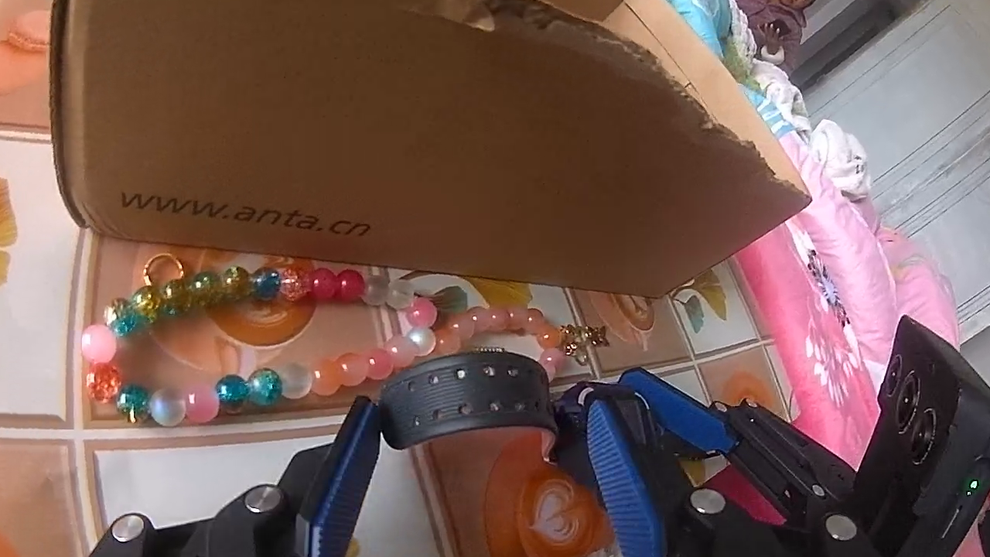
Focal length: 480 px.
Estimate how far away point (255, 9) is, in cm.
7.1
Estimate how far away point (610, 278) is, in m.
0.231
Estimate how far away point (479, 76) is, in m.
0.101
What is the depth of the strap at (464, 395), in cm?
11.5
